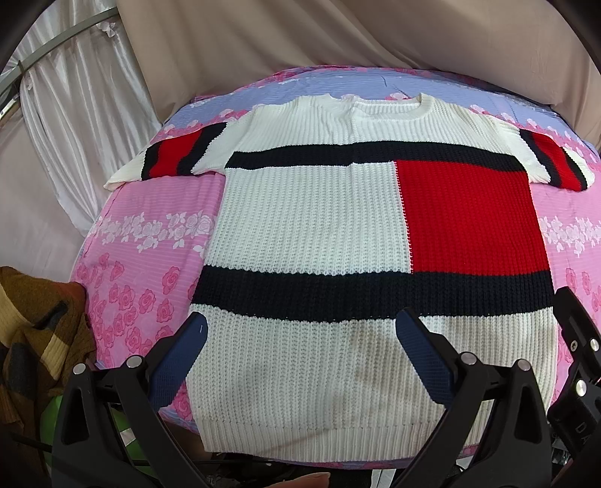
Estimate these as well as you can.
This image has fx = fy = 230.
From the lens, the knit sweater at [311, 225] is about 25.1 centimeters away.
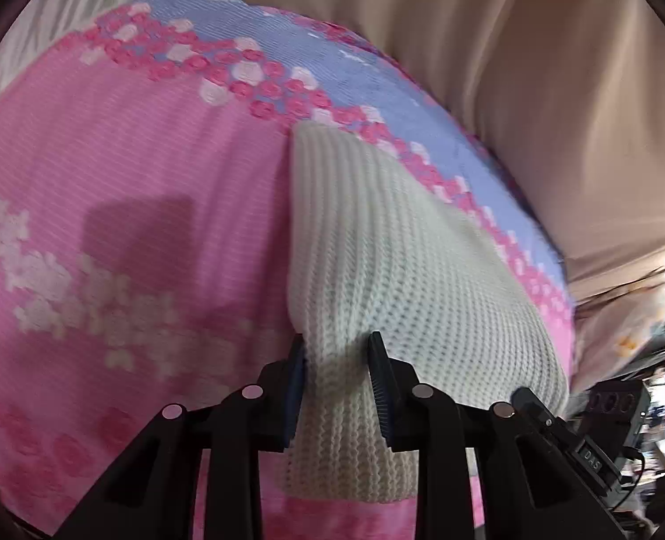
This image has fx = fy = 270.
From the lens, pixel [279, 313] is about 19.3 centimeters away.
